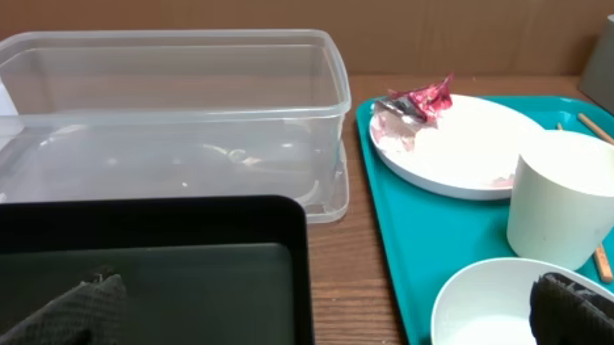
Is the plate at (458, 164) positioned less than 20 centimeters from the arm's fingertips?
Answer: nope
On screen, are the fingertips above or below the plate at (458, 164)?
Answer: below
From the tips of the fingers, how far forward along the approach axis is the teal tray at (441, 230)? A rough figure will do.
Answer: around 21 centimeters
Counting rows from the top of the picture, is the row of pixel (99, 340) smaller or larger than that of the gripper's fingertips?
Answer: larger
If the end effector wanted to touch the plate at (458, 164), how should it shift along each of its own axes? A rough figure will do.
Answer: 13 centimeters right / 13 centimeters down / 30 centimeters forward
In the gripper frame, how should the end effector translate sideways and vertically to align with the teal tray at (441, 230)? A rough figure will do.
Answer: 9 centimeters right / 15 centimeters down
